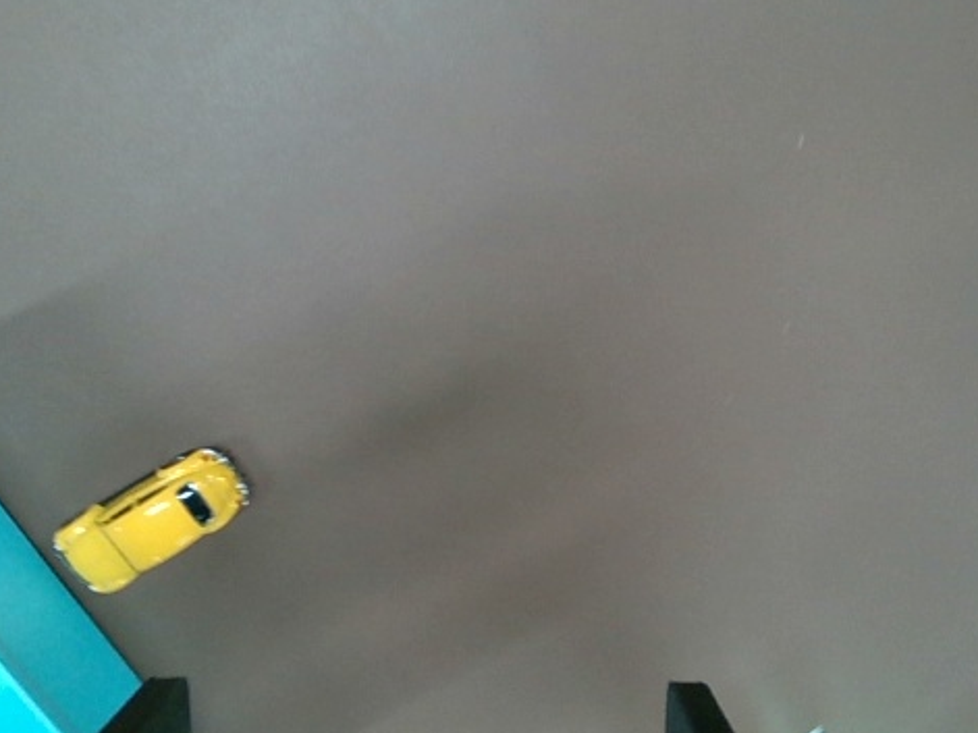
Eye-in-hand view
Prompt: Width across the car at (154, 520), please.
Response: 1.8 inches

